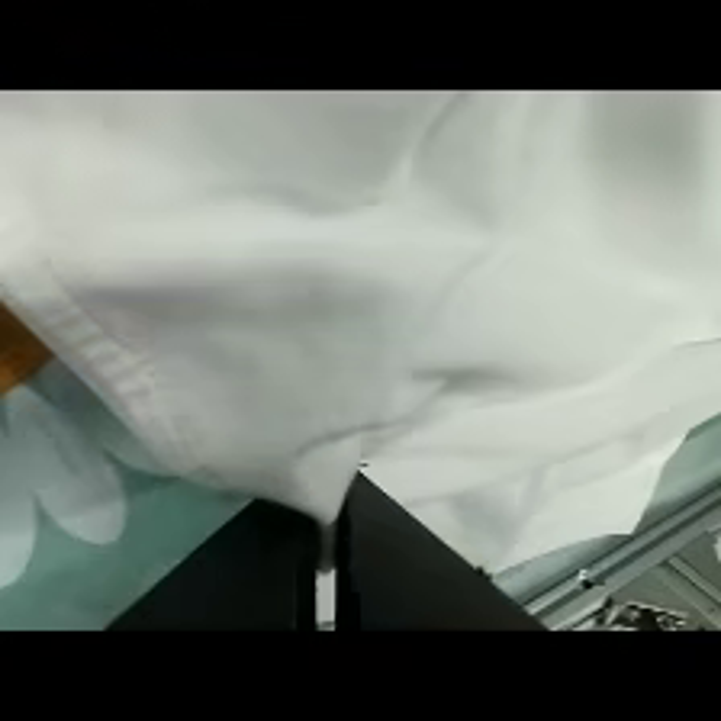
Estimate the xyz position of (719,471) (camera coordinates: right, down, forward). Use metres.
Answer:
(0.175, 0.045, 0.354)

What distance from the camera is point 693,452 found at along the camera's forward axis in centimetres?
31.9

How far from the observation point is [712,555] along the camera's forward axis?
35.6cm

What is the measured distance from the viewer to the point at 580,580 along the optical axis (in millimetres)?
326

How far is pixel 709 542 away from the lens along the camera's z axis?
35.8 centimetres

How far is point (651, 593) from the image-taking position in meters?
0.337

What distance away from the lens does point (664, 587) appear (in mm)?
340

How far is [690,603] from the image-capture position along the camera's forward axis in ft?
1.113

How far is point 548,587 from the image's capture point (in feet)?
1.024

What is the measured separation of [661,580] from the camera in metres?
0.341

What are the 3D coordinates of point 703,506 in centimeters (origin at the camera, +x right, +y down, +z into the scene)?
(17.3, 6.3, 36.5)
